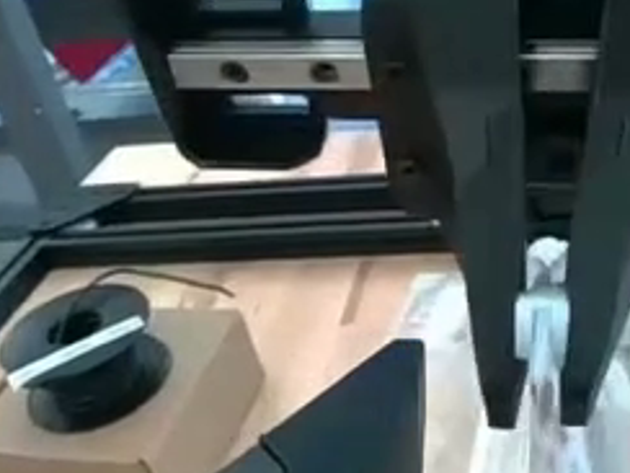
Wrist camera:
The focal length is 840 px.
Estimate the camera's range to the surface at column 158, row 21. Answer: Approximately 7.4 in
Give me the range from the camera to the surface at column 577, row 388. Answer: Approximately 4.5 in
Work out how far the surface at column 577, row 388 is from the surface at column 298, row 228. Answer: Approximately 18.2 in
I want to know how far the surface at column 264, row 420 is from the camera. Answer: Approximately 17.8 in
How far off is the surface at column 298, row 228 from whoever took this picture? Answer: Approximately 22.7 in
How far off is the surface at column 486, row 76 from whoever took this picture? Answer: Approximately 5.8 in
